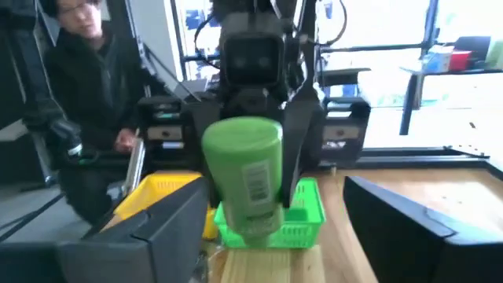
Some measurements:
Prompt: How long is the green Pert shampoo bottle from one end to the other?
(A) 5.1 inches
(B) 2.7 inches
Response: B

Prompt: teleop here, will the green Pert shampoo bottle fit between the pads at 2 inches open?
(A) Yes
(B) No
Response: A

Prompt: Distance of the green Pert shampoo bottle from the lens?
(A) 3.1 inches
(B) 4.6 inches
Response: B

